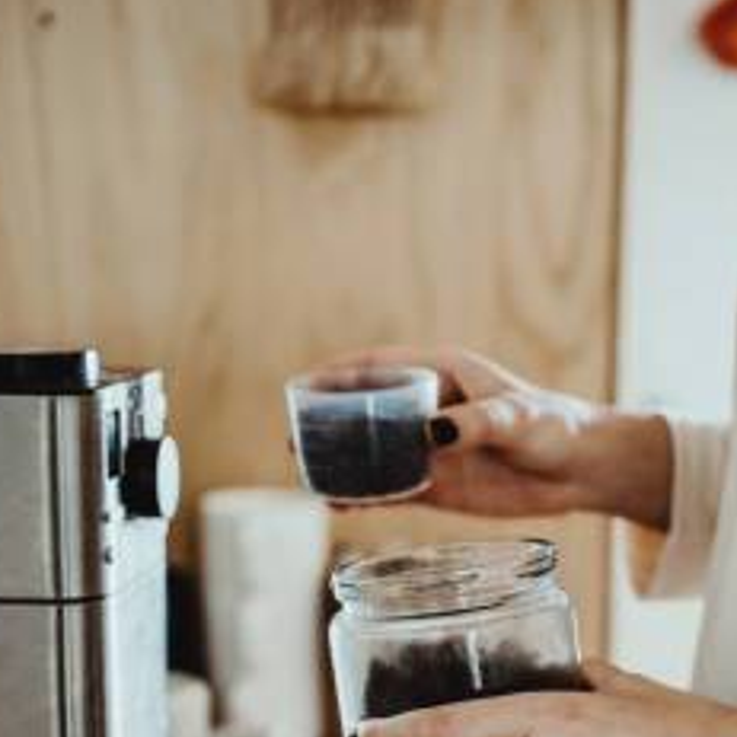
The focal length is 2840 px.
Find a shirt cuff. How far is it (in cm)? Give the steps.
Location: (690, 518)
Opposite edges: (655, 598), (709, 425)
Size in pixels = √((709 - 655)² + (598 - 425)²) = 181 px
Actual size ≈ 8.8 cm
Depth = focal length × actual size / size in pixels = 2840 × 8.8 / 181 = 138.1 cm
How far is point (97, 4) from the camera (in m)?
1.77
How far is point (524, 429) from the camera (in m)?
1.38
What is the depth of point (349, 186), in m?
1.80
